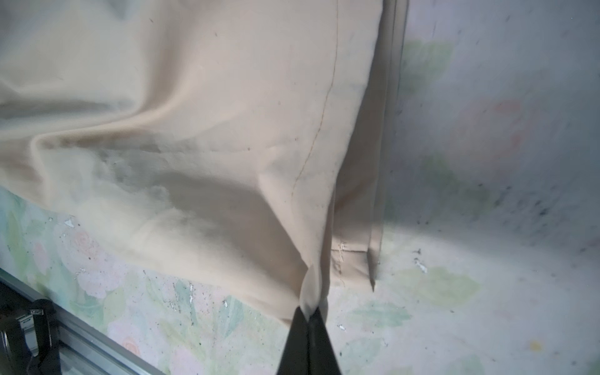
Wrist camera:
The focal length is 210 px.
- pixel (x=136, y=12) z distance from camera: 15.2 centimetres.
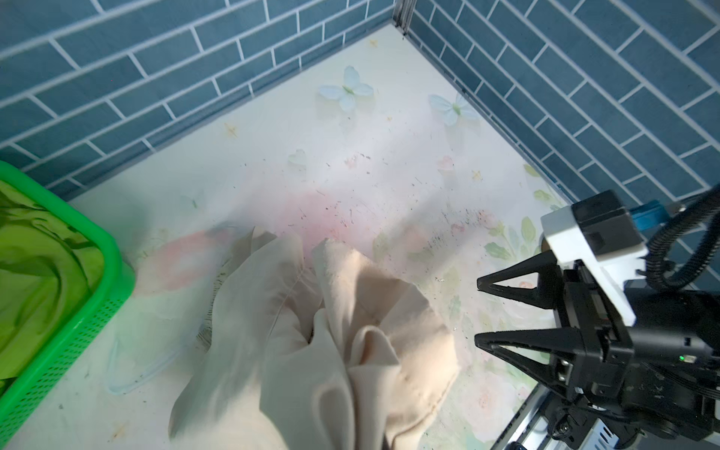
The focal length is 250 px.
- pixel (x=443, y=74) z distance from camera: 60.6 centimetres.
